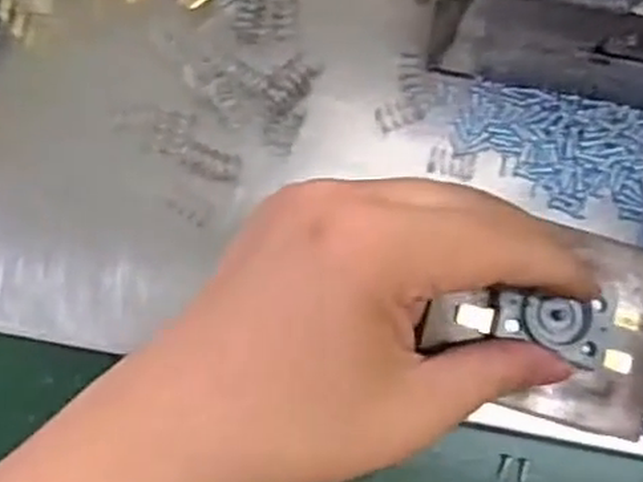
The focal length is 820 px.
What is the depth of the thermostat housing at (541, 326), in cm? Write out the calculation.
Opposite edges: (452, 323), (638, 337)
Actual size ≈ 6.2 cm
Apparent size = √((638 − 452)² + (337 − 323)²) = 187 px
Distance = focal length × actual size / apparent size = 820 × 6.2 / 187 = 27.2 cm
